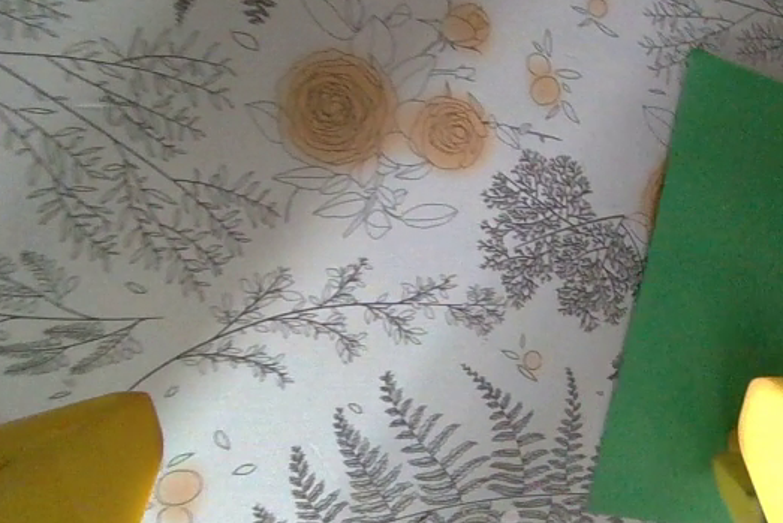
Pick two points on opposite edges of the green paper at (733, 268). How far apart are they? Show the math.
Actual size ≈ 19.6 cm
Opposite edges: (675, 522), (776, 83)
Size in pixels = sqrt((776 - 675)^2 + (522 - 83)^2) = 450 px
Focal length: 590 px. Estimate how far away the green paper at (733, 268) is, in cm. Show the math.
Depth = focal length * actual size / size in pixels = 590 * 19.6 / 450 = 25.7 cm
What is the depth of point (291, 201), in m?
0.19
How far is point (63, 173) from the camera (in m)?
0.17
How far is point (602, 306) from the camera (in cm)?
23.0
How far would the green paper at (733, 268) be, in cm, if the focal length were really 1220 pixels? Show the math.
Depth = focal length * actual size / size in pixels = 1220 * 19.6 / 450 = 53.1 cm
